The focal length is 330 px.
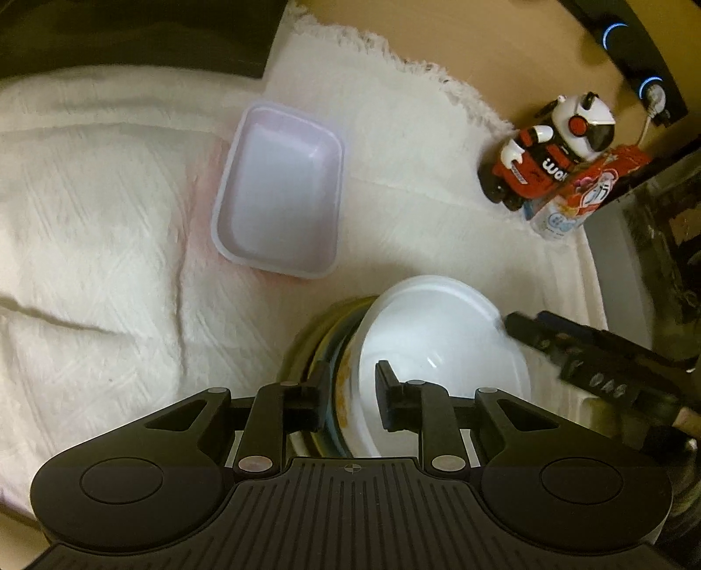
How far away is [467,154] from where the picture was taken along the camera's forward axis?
44.8cm

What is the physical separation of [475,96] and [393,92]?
144 mm

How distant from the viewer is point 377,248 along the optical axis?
350 mm

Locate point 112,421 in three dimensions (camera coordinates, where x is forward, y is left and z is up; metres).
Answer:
(0.194, 0.188, -0.099)

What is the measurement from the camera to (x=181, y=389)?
0.228 meters

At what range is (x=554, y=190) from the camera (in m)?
0.422

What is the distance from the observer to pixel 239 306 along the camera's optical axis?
26.9 centimetres

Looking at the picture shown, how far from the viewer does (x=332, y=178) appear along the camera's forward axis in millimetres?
334

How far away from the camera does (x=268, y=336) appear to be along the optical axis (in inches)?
10.85

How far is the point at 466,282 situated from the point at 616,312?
35.8cm

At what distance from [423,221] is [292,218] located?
0.165 meters

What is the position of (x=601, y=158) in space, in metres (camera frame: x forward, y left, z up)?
(0.327, -0.337, 0.185)

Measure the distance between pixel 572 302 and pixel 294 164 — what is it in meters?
0.509

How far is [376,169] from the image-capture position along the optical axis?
37.7 cm

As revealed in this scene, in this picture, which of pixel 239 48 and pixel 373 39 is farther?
pixel 373 39

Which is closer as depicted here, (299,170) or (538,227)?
(299,170)

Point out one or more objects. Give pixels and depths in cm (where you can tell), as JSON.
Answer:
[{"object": "white rectangular tray", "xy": [281, 193], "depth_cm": 31.1}, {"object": "small carton", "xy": [570, 206], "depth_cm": 41.7}, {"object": "white cloth", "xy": [110, 263], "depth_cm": 20.9}, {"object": "white bowl", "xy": [438, 347]}]

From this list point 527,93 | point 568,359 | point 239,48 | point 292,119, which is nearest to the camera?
point 568,359
